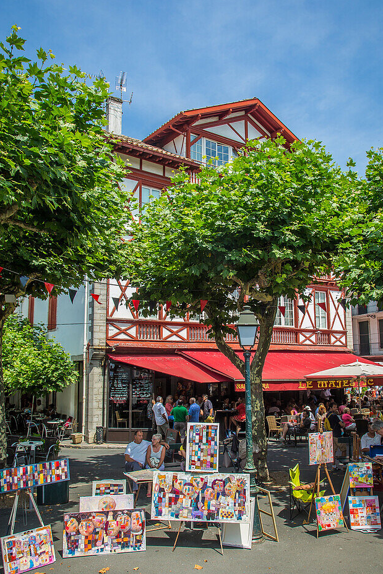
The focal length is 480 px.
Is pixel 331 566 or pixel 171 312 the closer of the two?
pixel 331 566

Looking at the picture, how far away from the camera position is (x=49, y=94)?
7183mm

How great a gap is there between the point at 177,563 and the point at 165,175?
15.5 meters

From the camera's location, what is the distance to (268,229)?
8.93 m

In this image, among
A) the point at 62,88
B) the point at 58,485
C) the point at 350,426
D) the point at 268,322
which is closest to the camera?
the point at 62,88

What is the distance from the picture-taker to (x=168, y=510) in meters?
6.62

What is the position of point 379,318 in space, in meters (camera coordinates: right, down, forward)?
(14.01, 2.37, 35.24)

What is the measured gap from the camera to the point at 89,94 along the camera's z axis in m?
7.44

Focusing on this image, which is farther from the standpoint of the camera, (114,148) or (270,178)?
(114,148)

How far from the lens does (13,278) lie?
9.60 metres

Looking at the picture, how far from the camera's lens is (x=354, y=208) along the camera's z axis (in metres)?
9.85

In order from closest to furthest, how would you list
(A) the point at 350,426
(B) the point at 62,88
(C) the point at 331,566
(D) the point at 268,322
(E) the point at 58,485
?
1. (C) the point at 331,566
2. (B) the point at 62,88
3. (E) the point at 58,485
4. (D) the point at 268,322
5. (A) the point at 350,426

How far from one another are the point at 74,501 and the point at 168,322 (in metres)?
10.2

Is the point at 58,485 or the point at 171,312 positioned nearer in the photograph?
the point at 58,485

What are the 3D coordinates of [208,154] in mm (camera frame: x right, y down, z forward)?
(738, -5608, 20366)

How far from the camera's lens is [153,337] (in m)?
18.2

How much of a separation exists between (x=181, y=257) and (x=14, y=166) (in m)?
4.41

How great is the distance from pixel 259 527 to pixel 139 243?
7.24 m

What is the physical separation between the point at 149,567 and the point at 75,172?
5.32 m

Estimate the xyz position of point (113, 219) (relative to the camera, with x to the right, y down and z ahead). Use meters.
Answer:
(-1.62, -1.41, 10.06)

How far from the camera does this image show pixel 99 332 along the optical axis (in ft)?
56.0

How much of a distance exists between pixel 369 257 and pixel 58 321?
14927 mm

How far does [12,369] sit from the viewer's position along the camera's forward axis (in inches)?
604
